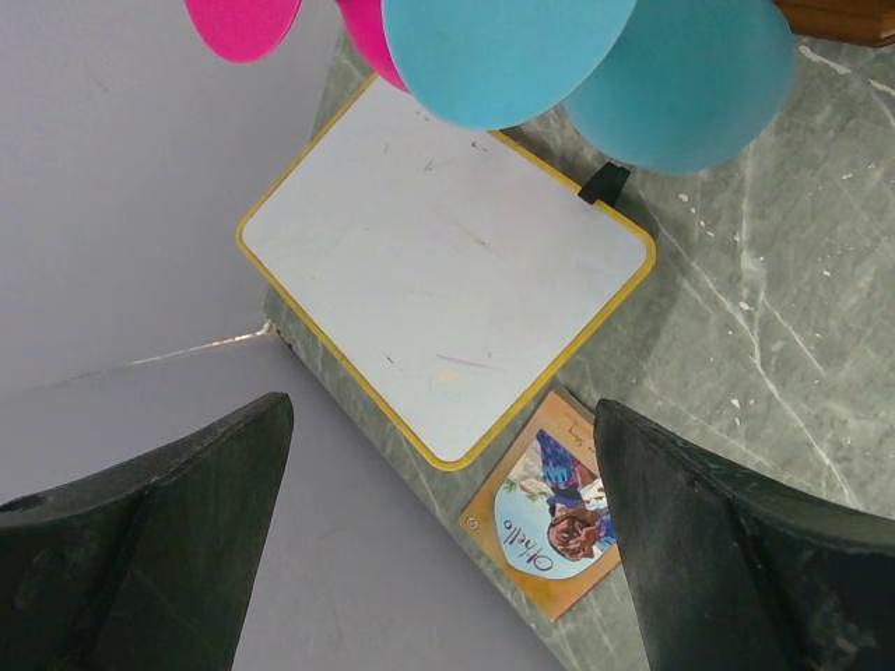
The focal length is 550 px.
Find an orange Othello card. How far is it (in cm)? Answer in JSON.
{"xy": [553, 516], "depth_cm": 48.2}
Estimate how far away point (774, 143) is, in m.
0.329
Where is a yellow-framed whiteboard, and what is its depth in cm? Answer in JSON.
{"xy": [448, 266], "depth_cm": 40.6}
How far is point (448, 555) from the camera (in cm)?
60.6
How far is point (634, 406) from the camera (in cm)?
42.1
